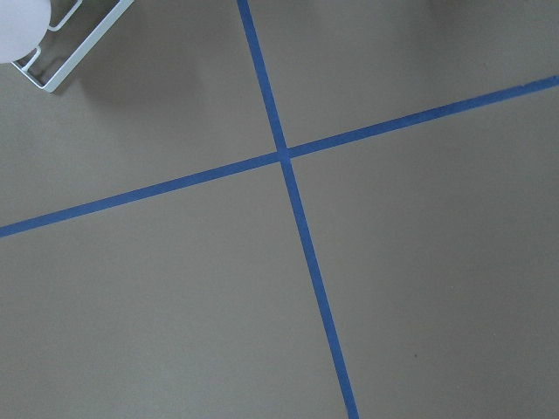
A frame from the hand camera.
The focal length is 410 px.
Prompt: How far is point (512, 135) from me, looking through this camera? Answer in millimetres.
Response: 388

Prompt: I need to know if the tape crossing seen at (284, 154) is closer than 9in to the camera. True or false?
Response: false

